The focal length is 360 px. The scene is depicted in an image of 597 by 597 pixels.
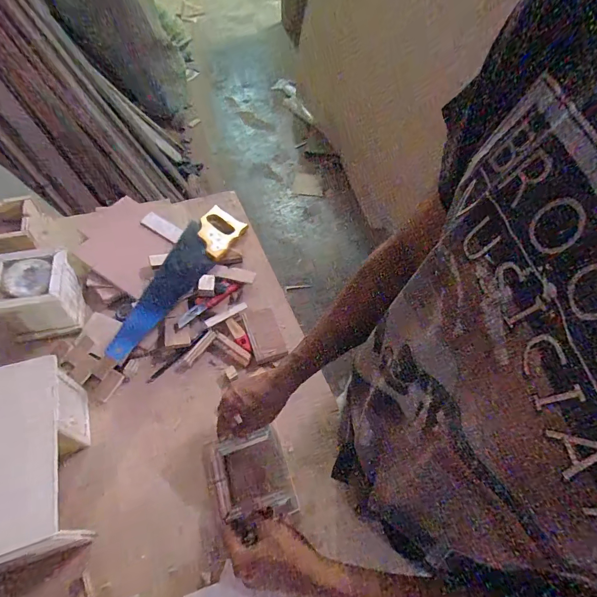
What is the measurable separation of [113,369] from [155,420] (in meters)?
0.115

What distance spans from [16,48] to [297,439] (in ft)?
4.761

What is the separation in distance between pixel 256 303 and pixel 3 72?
1050 mm

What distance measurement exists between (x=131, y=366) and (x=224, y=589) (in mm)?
354

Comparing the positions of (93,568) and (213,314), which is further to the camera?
(213,314)

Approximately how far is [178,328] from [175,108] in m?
2.394

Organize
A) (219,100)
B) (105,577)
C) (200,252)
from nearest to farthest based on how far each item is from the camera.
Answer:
1. (105,577)
2. (200,252)
3. (219,100)

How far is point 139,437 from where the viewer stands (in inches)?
22.34

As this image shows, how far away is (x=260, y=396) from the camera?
481mm

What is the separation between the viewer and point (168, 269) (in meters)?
0.672

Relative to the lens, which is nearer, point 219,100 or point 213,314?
point 213,314

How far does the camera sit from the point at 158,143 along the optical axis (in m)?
1.921

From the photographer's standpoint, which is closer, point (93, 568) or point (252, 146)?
point (93, 568)

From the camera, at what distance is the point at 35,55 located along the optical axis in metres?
1.181

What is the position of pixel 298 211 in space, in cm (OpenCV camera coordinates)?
(-0.1, -49.0, 203.3)

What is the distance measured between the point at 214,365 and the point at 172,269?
0.655 feet

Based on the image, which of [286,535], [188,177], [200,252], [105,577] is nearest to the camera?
[286,535]

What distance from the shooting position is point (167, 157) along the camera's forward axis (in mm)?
1975

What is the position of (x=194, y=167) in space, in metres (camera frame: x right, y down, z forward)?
(-0.622, -0.780, 2.139)

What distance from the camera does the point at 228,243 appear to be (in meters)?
0.747

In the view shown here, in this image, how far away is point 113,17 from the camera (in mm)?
1980

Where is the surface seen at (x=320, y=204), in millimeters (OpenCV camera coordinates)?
(134, -559, 2137)

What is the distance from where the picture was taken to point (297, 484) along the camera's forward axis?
543mm
